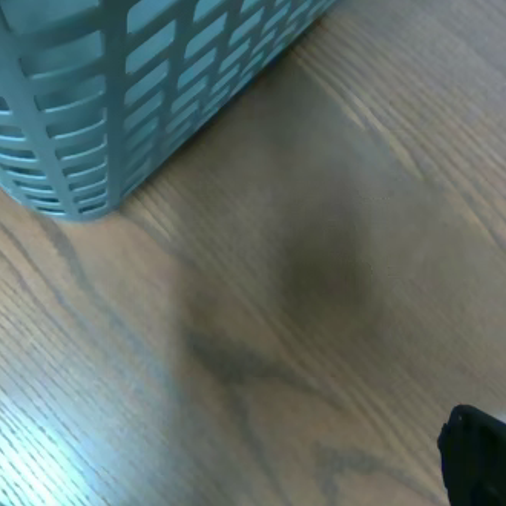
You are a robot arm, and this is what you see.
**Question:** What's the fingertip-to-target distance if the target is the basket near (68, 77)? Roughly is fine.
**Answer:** About 0.13 metres.

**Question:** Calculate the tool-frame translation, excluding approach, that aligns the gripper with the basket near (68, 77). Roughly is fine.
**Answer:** Left 0.04 metres; up 0.05 metres.

